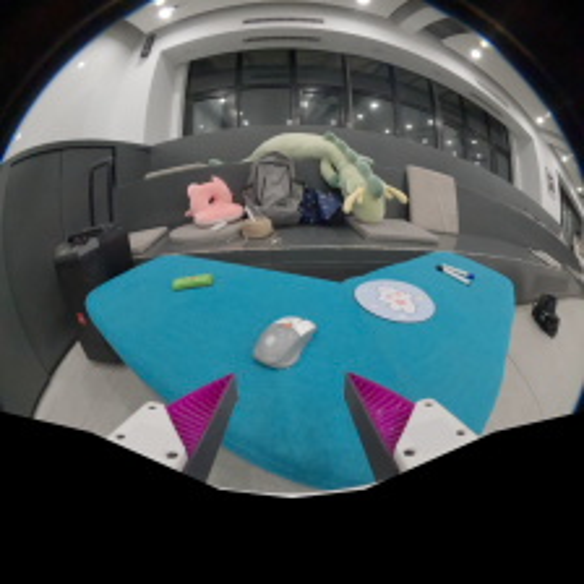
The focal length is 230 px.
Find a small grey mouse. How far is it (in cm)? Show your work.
Position in the image: (280, 345)
Opposite edges: (267, 330), (300, 351)
Apparent span = sqrt((300 - 267)^2 + (351 - 330)^2) = 39 px
Real span ≈ 6.1 cm
Distance = focal length * real span / apparent span = 230 * 6.1 / 39 = 36.0 cm
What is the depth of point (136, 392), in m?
0.69
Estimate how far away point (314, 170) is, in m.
1.27
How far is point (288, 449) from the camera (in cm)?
20.8
